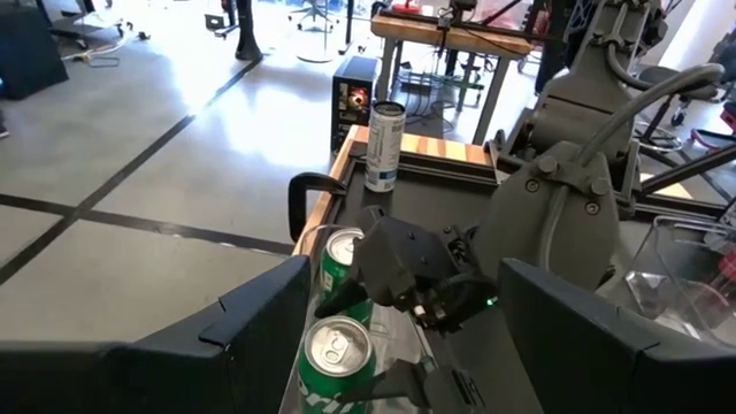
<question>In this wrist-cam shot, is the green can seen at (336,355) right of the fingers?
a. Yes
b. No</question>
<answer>b</answer>
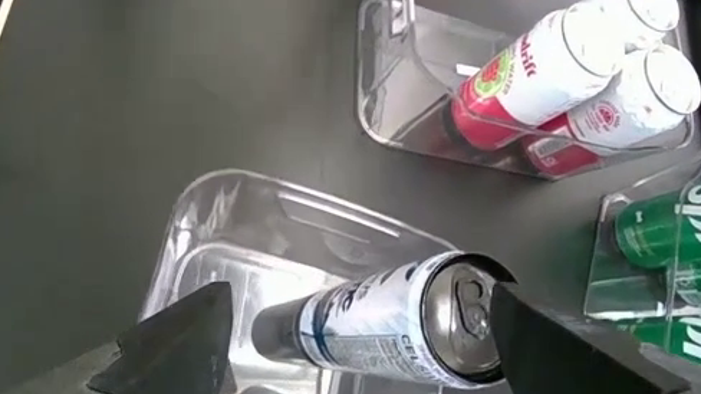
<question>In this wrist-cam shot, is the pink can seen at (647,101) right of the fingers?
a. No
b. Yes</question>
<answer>b</answer>
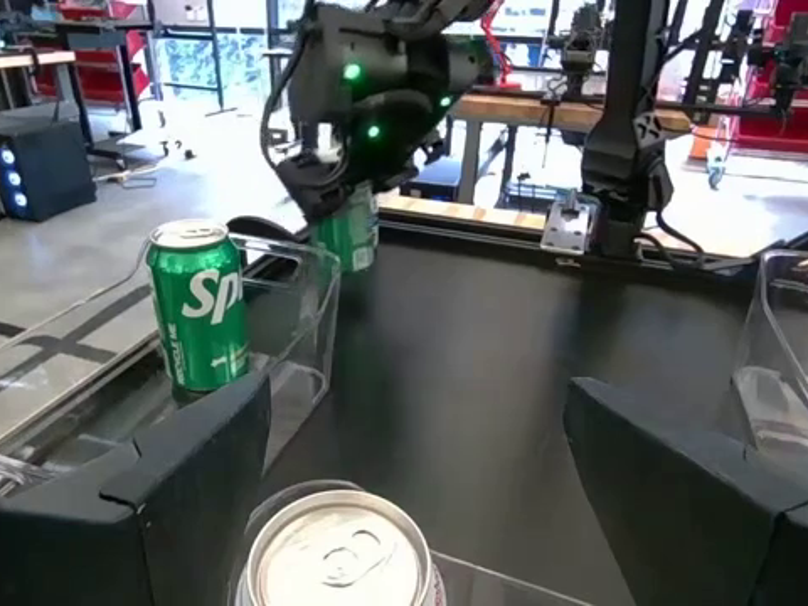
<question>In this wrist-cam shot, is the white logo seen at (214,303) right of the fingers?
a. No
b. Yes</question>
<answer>a</answer>
